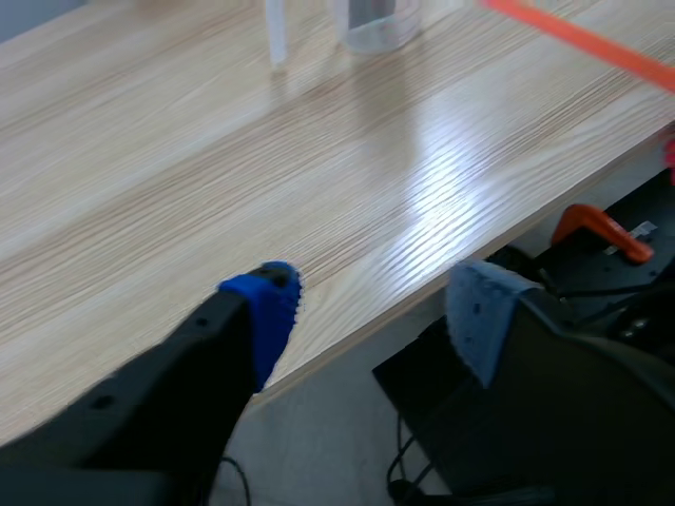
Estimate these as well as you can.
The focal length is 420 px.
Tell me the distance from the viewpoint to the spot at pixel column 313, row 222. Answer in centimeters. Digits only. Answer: 26.8
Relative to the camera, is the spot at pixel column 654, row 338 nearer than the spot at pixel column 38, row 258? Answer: No
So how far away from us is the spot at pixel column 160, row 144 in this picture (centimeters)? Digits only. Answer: 34.3
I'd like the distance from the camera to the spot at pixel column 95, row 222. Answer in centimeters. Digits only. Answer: 30.9
